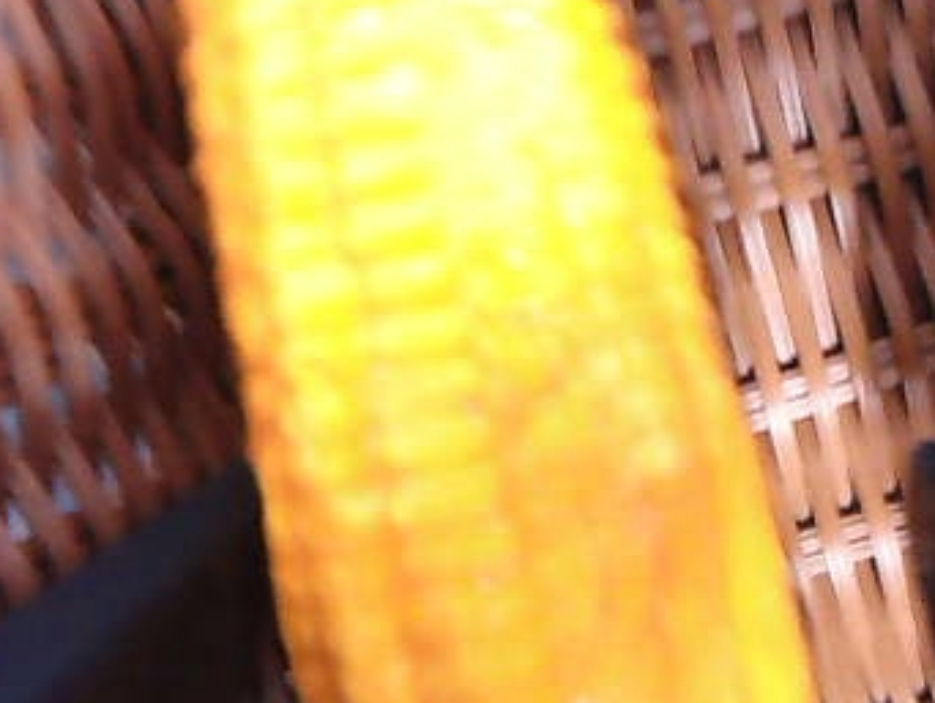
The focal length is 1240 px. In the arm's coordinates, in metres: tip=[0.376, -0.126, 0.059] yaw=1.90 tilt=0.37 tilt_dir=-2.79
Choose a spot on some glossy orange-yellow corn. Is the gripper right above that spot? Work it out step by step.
Glossy orange-yellow corn: pixel (537, 608)
Where the gripper would land: (607, 483)
Gap right in the picture ~ -0.006 m
Gap up in the picture ~ -0.005 m
Picture right, in the arm's axes = (cos(yaw), sin(yaw)) = (cos(1.90), sin(1.90)) = (-0.323, 0.946)
Picture up, in the arm's axes = (-sin(yaw), cos(yaw)) = (-0.946, -0.323)
Move = gap right * picture right + gap up * picture up = -0.006 * (-0.323, 0.946) + (-0.005) * (-0.946, -0.323) = (0.007, -0.004) m
New position = tip + move = (0.376, -0.126) + (0.007, -0.004) = (0.383, -0.130) m
Length of the move = sqrt(0.007**2 + (-0.004)**2) = 0.008 m
Lined up (within 0.02 m)? 0.008 < 0.02, so yes
